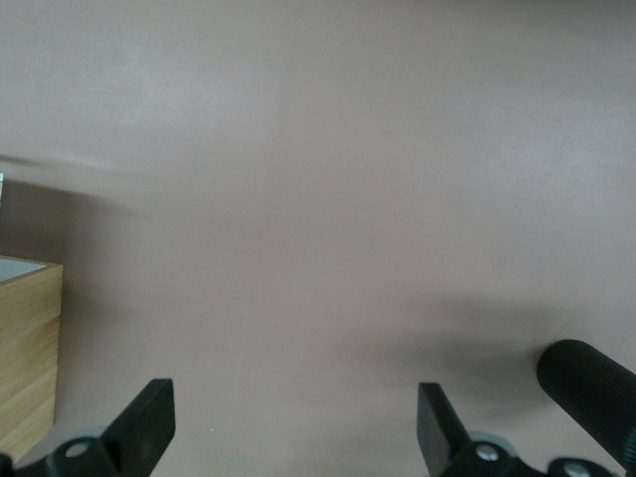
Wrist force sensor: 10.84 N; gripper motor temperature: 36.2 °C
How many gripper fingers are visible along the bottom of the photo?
Two gripper fingers are visible.

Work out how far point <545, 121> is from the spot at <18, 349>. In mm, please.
730

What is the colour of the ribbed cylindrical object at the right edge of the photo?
Black

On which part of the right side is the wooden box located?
It is on the left side, not the right.

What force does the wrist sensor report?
The wrist force sensor reports 10.84 N.

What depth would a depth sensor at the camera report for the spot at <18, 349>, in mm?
514

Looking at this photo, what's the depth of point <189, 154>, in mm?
556

